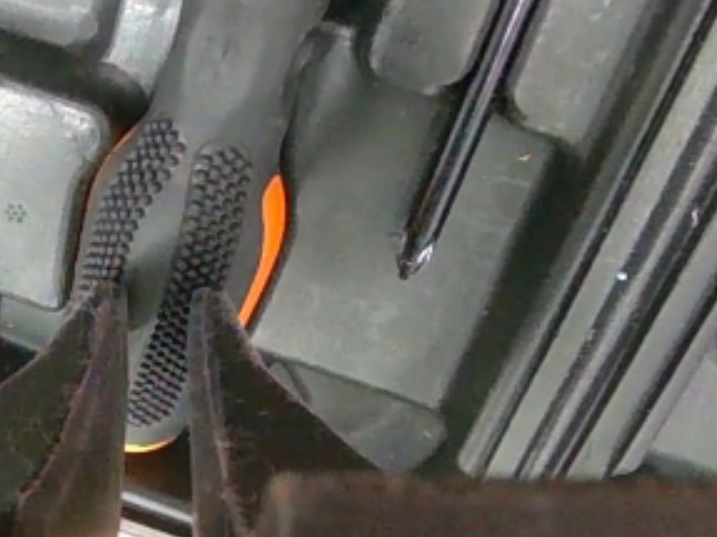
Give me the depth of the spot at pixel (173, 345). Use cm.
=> Roughly 13.6 centimetres
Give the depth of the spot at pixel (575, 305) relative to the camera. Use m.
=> Roughly 0.150 metres
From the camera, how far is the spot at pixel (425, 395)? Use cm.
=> Roughly 16.3 centimetres
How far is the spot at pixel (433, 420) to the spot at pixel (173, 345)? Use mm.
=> Roughly 49 millimetres
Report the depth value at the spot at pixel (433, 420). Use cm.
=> Roughly 16.4 centimetres
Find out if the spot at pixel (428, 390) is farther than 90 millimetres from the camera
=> Yes
